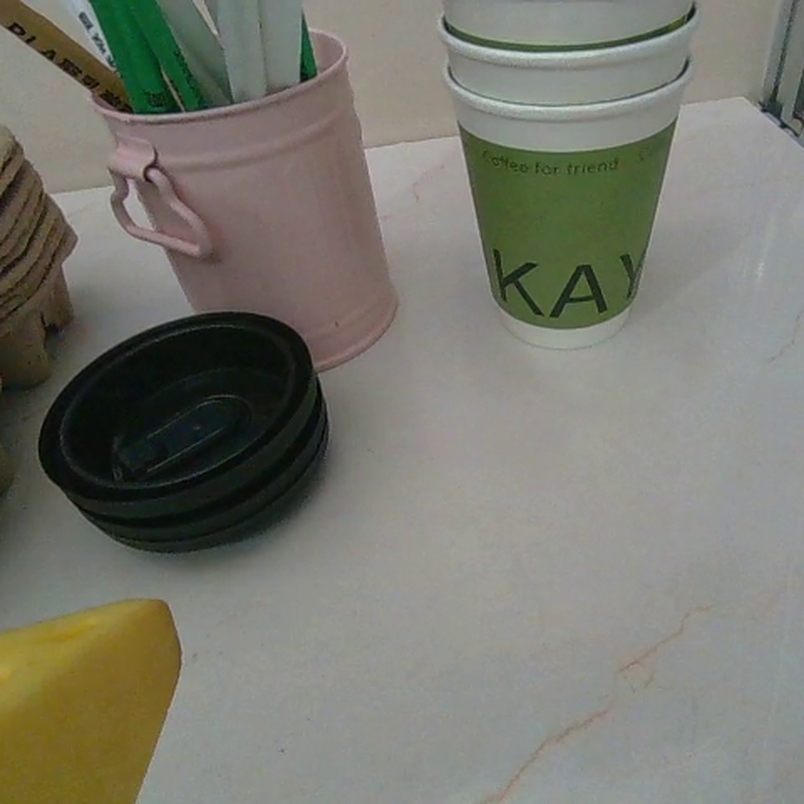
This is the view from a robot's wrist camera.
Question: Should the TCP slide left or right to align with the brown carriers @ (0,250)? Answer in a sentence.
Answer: It's left for the brown carriers @ (0,250).

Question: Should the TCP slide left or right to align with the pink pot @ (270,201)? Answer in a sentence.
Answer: It's left for the pink pot @ (270,201).

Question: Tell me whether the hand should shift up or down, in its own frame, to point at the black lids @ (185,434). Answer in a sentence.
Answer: Move down.

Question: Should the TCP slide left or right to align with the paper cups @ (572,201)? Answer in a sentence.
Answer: It's right for the paper cups @ (572,201).

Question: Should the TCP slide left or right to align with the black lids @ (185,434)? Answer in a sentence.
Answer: It's left for the black lids @ (185,434).

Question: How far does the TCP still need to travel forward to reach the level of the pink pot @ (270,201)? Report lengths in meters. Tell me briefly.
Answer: 0.171 meters along the approach axis.

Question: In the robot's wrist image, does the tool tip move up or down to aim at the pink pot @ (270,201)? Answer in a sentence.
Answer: It's up.

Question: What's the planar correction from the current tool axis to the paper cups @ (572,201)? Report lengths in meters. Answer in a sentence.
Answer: It's 0.025 meters to the right and 0.031 meters up in the gripper's frame.

